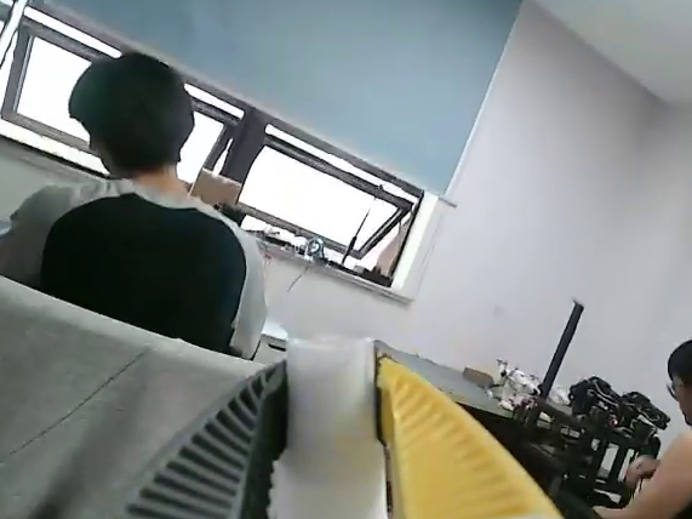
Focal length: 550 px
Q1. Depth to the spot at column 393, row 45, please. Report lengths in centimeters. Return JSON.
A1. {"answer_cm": 208.2}

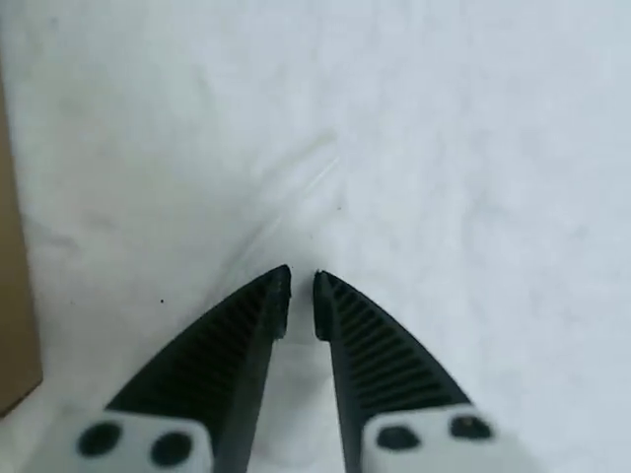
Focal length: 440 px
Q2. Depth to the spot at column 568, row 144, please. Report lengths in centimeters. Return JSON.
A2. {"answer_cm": 12.8}

